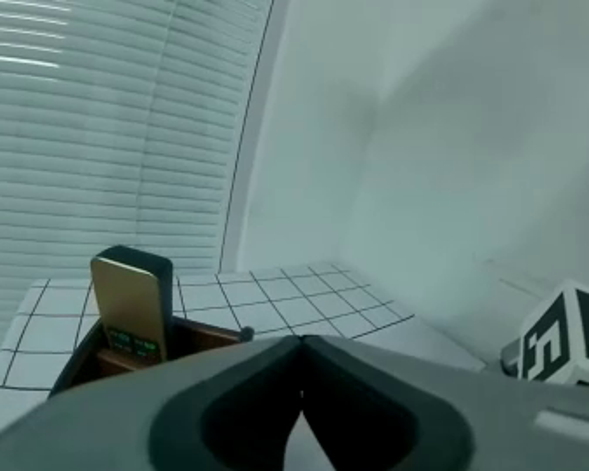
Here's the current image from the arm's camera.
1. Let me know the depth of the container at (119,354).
Roughly 5.7 in.
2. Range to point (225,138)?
Roughly 17.4 in.
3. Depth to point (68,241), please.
Roughly 14.3 in.
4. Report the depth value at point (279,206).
Roughly 19.9 in.
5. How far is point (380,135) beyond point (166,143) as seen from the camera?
Roughly 5.5 in.
